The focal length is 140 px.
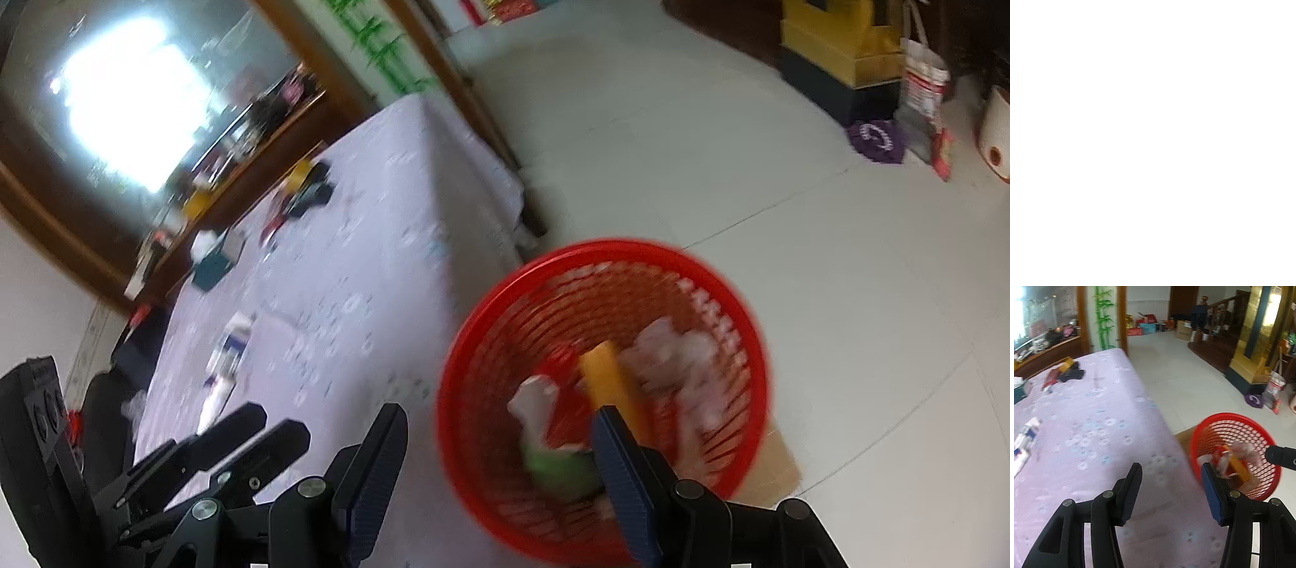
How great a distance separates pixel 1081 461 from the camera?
0.259 m

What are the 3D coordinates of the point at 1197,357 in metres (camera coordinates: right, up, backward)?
(0.729, 1.245, -2.287)

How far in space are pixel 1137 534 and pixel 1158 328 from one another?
4470mm

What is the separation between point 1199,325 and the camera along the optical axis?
2.188 m

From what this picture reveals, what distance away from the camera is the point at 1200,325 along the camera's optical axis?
218.5 centimetres

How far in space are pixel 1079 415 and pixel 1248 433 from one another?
43.0 centimetres

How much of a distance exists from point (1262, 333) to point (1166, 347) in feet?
6.408

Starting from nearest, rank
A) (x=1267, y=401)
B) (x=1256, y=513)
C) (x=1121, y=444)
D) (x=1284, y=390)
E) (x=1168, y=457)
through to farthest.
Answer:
(x=1256, y=513) < (x=1168, y=457) < (x=1121, y=444) < (x=1267, y=401) < (x=1284, y=390)

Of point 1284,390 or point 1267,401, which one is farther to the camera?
point 1284,390

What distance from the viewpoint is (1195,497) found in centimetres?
20.6

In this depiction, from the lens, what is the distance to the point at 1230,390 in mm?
1674

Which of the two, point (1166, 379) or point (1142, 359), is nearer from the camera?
point (1166, 379)

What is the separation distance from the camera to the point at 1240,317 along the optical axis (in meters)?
2.007

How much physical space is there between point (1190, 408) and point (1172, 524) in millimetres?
1360

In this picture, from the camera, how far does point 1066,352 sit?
0.694 metres

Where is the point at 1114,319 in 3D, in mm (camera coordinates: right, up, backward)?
(-312, 746, -773)

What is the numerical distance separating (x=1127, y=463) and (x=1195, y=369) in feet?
6.830

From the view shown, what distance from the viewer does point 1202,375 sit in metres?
1.875

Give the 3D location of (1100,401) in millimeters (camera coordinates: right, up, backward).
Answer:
(-151, 69, -372)

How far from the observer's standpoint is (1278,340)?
0.991m

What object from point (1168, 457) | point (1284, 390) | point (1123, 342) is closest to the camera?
point (1168, 457)

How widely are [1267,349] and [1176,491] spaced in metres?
1.818

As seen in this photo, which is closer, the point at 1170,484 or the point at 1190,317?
the point at 1170,484
